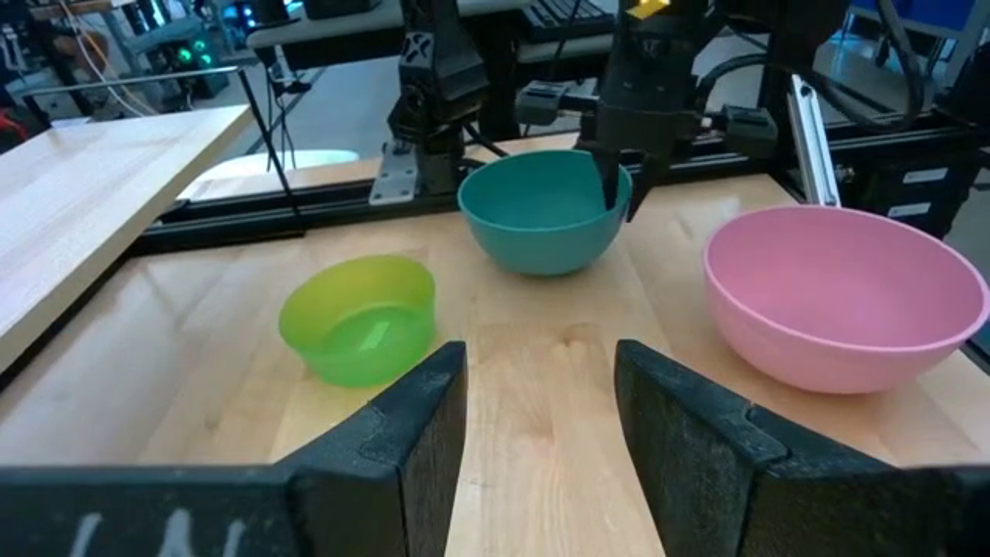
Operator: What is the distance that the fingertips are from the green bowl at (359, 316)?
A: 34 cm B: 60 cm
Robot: A
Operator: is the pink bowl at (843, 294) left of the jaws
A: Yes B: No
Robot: B
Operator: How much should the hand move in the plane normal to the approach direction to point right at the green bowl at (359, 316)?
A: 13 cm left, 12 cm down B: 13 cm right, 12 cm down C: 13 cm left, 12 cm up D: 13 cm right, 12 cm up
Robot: A
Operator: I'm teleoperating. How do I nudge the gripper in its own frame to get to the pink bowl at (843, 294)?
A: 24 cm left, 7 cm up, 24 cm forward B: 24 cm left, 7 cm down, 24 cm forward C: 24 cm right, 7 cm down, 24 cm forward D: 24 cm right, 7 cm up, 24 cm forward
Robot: C
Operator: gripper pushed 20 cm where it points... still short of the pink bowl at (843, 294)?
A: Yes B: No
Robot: A
